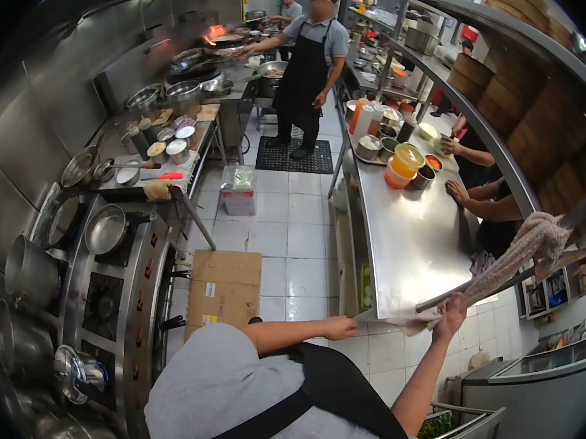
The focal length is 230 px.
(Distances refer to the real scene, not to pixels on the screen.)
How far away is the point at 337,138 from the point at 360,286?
5.729 feet

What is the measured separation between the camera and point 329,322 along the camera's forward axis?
59.8cm

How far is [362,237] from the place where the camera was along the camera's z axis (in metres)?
1.085

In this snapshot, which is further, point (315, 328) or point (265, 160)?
point (265, 160)

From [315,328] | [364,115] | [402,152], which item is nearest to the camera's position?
[315,328]

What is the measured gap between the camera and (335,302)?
4.820 ft

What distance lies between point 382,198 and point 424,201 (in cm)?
21.7

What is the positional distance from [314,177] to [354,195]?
80.5 centimetres

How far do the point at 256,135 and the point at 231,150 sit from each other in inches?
16.42

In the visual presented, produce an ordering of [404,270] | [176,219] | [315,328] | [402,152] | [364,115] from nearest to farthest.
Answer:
[315,328] < [404,270] < [402,152] < [364,115] < [176,219]

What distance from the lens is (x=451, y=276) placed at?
694 mm

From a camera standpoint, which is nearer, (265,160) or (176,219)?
(176,219)

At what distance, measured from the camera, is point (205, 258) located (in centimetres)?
152.8

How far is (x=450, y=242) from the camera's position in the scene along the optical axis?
0.774 meters

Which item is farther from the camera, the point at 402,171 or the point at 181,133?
the point at 181,133

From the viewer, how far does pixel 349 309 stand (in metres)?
1.043

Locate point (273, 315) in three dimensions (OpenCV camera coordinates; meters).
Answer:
(-0.129, 0.621, 1.354)

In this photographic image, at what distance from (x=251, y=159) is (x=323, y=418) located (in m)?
2.006

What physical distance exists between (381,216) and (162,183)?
952 mm

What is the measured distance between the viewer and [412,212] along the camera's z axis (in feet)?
2.776

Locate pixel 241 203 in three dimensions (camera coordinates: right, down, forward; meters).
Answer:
(-0.353, -0.111, 1.523)

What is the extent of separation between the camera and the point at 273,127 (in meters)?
2.164

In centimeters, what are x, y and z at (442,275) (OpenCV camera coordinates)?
(57.3, 20.7, 70.3)
